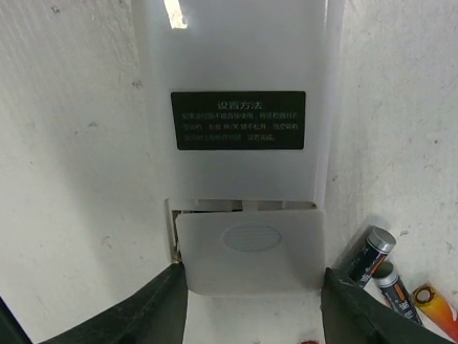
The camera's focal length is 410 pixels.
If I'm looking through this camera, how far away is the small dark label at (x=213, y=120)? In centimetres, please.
About 11.5 centimetres from the camera.
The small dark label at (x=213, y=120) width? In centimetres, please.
Around 1.6 centimetres, I'd say.
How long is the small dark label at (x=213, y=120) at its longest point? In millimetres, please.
About 36 millimetres.
